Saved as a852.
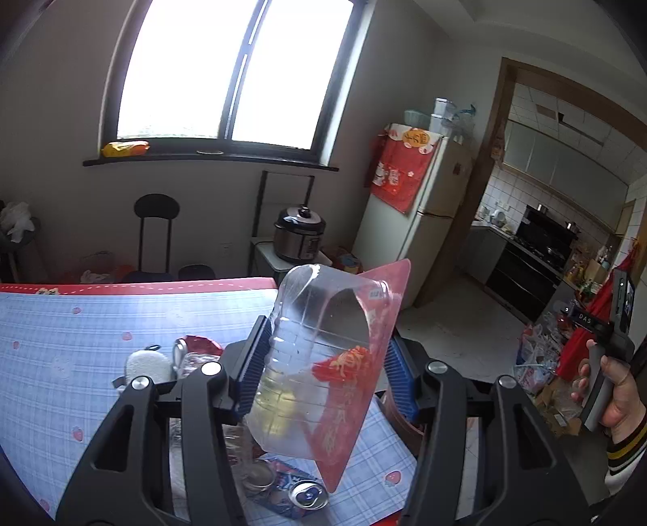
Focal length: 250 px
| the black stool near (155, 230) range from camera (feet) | 3.7 |
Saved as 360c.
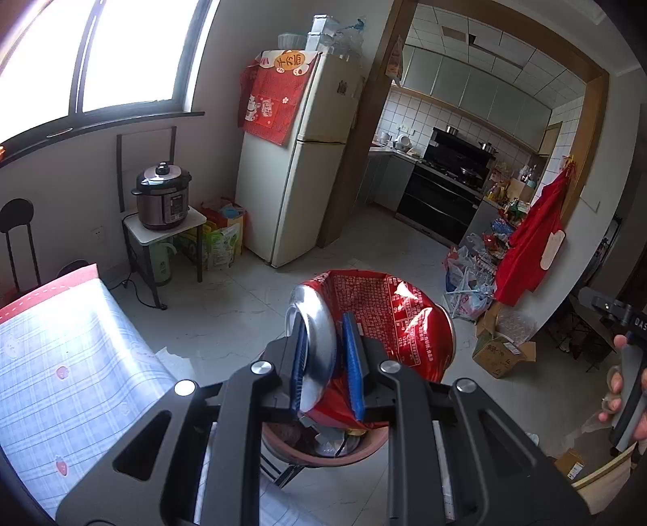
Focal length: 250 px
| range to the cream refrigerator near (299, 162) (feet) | 4.1 |
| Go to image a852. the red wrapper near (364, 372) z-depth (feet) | 0.3 |
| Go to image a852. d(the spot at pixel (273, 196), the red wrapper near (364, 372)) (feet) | 4.9 |
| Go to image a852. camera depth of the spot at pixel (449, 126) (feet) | 4.1 |
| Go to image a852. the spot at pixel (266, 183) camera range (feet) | 4.6 |
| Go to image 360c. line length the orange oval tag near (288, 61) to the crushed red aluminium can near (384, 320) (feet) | 4.6 |
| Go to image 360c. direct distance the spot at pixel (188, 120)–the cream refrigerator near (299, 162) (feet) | 2.3 |
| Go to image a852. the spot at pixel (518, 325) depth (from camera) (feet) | 7.4 |
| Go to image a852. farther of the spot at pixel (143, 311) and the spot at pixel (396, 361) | spot at pixel (143, 311) |
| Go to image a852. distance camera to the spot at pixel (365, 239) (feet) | 6.0 |
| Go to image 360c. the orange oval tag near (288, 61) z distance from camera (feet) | 3.3 |
